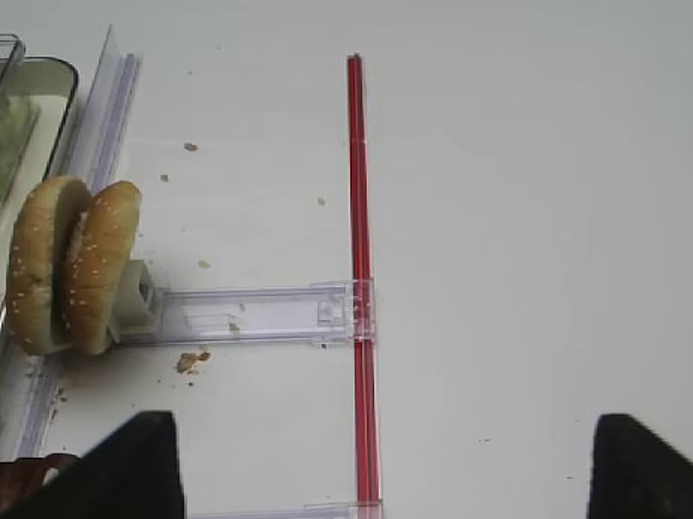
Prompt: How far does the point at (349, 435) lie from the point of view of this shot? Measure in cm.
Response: It's about 37 centimetres away.

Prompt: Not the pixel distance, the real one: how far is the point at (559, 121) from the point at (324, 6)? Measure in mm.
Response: About 213 millimetres.

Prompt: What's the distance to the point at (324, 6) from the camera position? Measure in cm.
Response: 59 centimetres.

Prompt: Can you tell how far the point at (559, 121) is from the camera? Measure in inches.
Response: Roughly 20 inches from the viewpoint.

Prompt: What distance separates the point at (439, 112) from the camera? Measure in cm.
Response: Looks like 51 centimetres.

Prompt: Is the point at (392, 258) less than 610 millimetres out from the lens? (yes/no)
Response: yes

